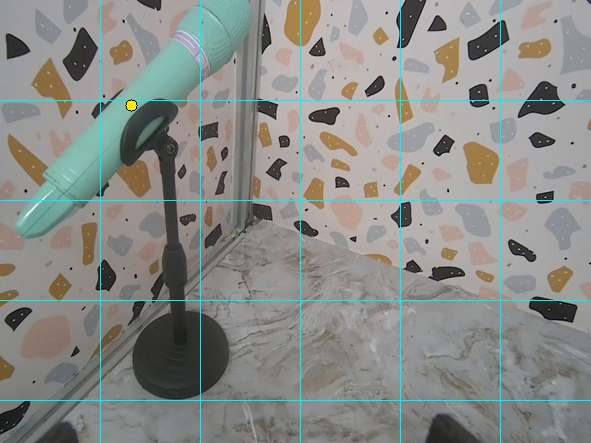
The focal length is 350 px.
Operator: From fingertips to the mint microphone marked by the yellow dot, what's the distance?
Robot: ~216 millimeters
